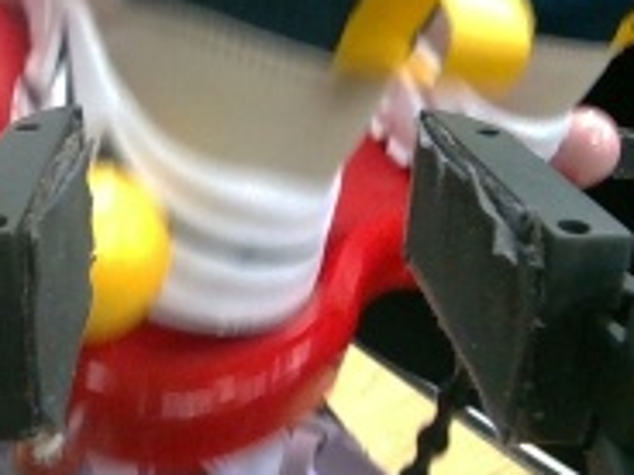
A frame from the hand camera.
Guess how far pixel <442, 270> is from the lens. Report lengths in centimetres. Around 10.5 centimetres.
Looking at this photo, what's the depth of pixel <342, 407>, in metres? Around 0.698 metres.
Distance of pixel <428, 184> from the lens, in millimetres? Roughly 107 millimetres from the viewpoint.
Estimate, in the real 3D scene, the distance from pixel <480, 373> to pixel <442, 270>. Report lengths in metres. Around 0.016 metres.
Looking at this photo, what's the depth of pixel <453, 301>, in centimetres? Looks like 10.2 centimetres.
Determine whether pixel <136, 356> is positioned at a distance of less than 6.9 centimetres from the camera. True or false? False.
